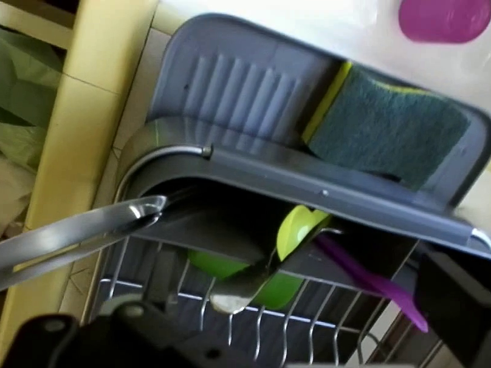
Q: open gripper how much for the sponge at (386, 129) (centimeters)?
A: It measures about 7.2 cm.
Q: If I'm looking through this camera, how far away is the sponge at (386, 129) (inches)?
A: Maybe 14.0 in.
